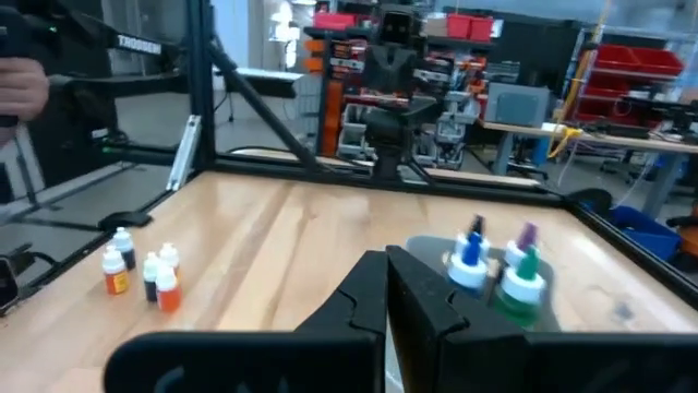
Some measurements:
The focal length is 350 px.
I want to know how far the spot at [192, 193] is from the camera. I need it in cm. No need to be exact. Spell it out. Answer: fifty-nine centimetres
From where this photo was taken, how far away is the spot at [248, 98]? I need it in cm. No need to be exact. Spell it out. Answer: sixty-four centimetres
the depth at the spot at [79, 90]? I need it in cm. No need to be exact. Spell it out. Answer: sixty-four centimetres
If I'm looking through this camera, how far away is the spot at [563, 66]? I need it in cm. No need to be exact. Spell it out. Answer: three hundred forty-eight centimetres
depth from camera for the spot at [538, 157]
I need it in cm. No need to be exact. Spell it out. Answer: three hundred forty-six centimetres
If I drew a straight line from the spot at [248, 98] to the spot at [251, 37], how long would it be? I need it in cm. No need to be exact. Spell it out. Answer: four hundred forty-three centimetres
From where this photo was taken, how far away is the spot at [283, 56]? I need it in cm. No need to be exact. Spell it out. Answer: four hundred fifty-six centimetres
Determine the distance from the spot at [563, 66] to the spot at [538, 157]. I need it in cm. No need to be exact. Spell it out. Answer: ninety-five centimetres
